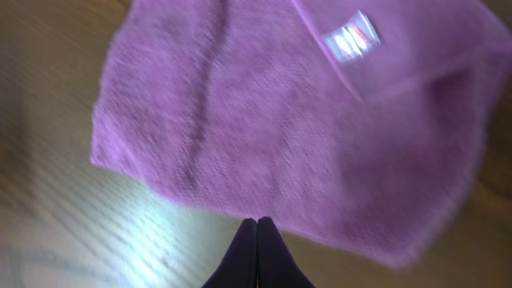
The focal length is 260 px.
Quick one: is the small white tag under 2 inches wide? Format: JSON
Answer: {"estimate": true}
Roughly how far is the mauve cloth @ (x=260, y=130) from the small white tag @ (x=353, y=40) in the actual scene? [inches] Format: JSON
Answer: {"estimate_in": 3.8}
